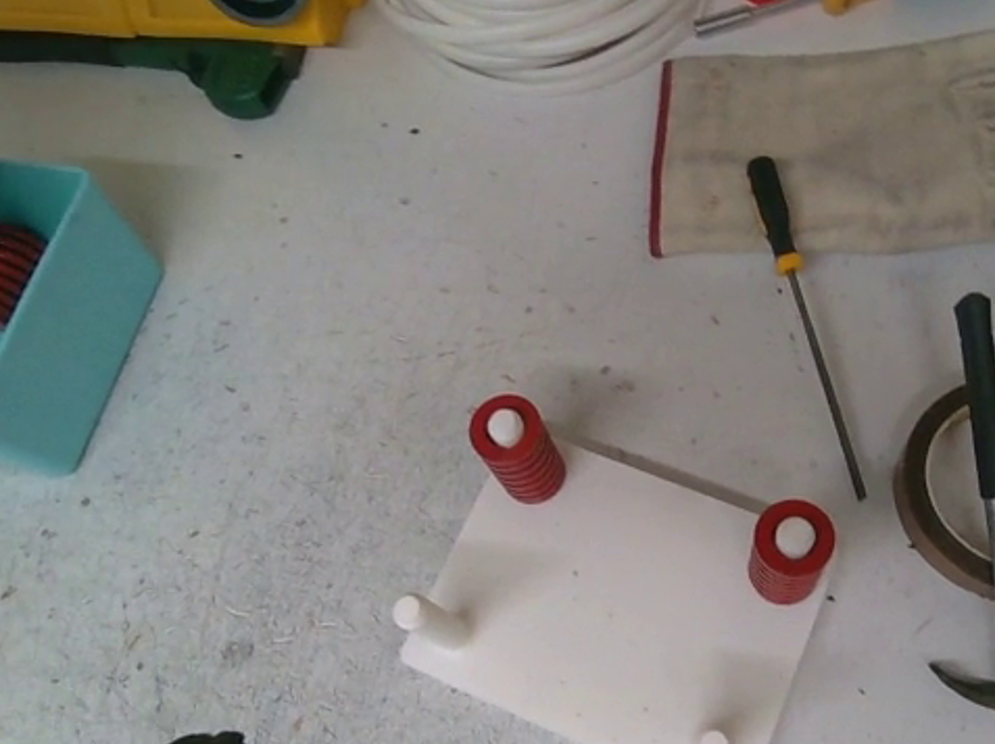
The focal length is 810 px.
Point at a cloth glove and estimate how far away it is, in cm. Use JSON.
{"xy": [973, 138], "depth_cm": 40.0}
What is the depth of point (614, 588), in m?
0.354
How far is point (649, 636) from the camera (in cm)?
34.5
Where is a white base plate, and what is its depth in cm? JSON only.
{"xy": [626, 634], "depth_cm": 34.7}
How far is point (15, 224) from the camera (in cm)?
41.8
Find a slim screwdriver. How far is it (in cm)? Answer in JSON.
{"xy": [764, 180], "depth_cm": 39.4}
